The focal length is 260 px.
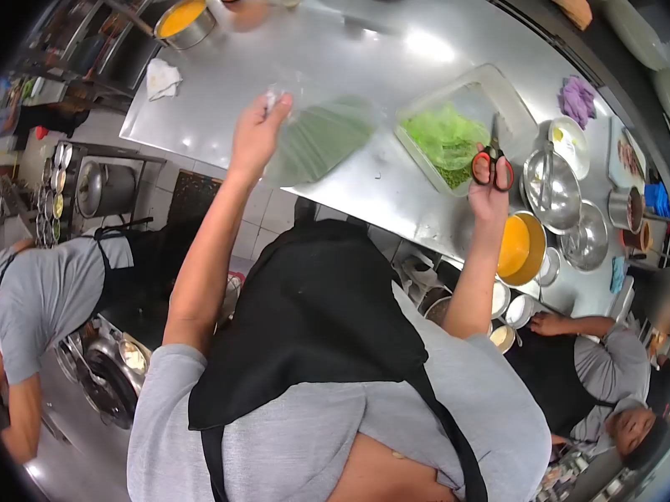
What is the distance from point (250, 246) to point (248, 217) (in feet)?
0.64

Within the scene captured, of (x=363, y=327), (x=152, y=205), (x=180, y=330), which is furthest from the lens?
(x=152, y=205)

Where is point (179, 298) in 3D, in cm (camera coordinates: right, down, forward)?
(-22.9, 6.8, 32.4)

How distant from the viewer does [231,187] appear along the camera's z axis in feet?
1.01

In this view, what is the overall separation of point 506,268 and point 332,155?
1.925ft

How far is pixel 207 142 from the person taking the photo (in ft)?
2.02

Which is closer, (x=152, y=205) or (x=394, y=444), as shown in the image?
(x=394, y=444)

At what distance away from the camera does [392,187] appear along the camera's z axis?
63.9 cm

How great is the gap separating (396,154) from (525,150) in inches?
16.31

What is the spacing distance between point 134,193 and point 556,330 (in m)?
2.29

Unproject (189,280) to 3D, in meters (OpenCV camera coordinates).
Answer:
(-0.209, 0.040, 0.325)

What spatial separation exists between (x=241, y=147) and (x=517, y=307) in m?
0.88

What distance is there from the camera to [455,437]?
0.14 meters

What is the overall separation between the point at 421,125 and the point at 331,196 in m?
0.28

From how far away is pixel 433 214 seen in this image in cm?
64.1

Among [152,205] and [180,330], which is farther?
[152,205]

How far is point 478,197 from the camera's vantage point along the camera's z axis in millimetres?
422

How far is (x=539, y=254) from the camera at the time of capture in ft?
1.83

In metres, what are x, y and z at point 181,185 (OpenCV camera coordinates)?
(-1.049, -0.442, 1.484)

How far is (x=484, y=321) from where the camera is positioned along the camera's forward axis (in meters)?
0.41

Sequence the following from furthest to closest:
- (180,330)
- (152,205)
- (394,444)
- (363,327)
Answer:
(152,205) > (180,330) > (363,327) > (394,444)

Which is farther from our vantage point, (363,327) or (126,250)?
(126,250)

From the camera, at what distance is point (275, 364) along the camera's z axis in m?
0.19
